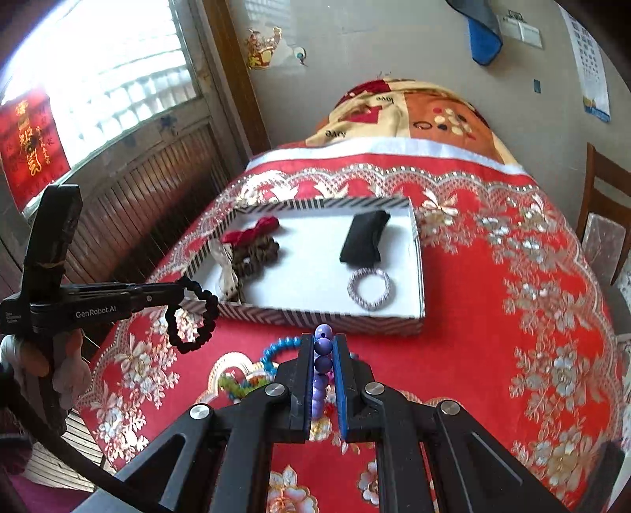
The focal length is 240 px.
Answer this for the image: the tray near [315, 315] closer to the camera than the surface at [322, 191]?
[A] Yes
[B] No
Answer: [A]
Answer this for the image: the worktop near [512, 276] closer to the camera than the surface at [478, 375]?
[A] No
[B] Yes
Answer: [A]
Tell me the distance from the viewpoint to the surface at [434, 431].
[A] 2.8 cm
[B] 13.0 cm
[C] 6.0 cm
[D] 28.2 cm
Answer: [C]
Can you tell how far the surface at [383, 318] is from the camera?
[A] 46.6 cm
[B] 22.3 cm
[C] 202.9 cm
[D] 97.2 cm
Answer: [B]
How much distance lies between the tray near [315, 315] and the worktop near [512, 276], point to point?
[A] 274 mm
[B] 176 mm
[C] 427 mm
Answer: [A]
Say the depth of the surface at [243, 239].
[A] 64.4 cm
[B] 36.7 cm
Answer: [B]
